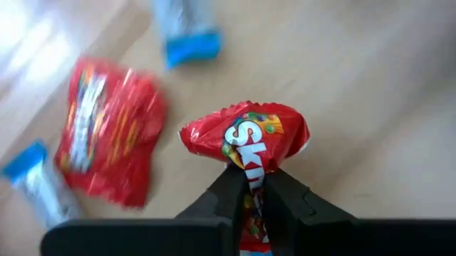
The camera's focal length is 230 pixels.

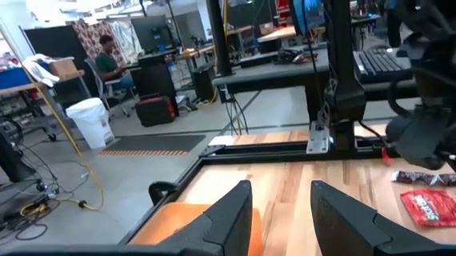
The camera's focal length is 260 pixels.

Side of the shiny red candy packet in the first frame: left.
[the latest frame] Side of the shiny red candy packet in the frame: right.
